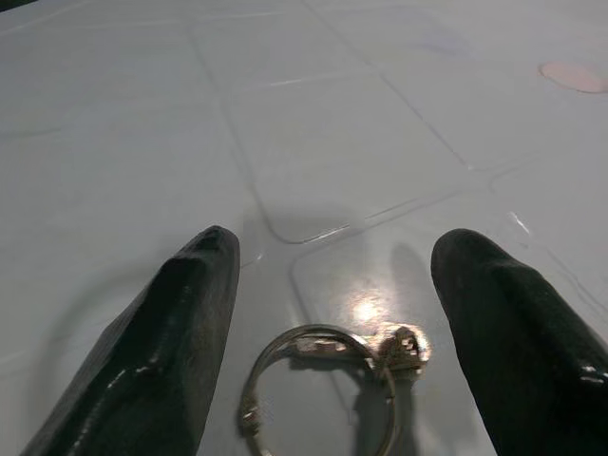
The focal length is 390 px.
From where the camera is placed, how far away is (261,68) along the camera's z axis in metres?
0.241

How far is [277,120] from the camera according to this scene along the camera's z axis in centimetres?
20.3

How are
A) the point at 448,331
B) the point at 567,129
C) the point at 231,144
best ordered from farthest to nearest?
the point at 567,129
the point at 231,144
the point at 448,331

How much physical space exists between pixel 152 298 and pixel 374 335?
3.01 inches

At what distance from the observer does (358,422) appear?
0.338 ft

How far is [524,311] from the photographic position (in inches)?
2.58

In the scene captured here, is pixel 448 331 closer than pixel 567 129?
Yes

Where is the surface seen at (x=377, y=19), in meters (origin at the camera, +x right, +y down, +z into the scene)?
(0.063, -0.177, 0.331)

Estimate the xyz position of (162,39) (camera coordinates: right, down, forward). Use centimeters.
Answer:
(-9.2, -12.2, 25.2)

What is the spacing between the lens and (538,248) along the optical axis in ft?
0.524

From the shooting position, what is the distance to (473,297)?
83 mm

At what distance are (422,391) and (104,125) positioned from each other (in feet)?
0.570

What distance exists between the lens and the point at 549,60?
313 millimetres

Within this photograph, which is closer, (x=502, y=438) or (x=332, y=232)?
(x=502, y=438)

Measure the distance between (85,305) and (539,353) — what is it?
119 millimetres

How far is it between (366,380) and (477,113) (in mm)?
188

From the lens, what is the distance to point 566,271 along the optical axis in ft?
0.501

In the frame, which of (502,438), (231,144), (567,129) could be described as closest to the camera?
(502,438)

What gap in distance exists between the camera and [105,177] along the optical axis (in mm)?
158

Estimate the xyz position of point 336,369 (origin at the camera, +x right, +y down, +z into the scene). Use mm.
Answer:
(9, 41, 112)

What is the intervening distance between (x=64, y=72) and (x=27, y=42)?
1.73 inches

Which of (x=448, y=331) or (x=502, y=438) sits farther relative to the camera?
(x=448, y=331)

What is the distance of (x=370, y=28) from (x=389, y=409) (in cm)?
29.6
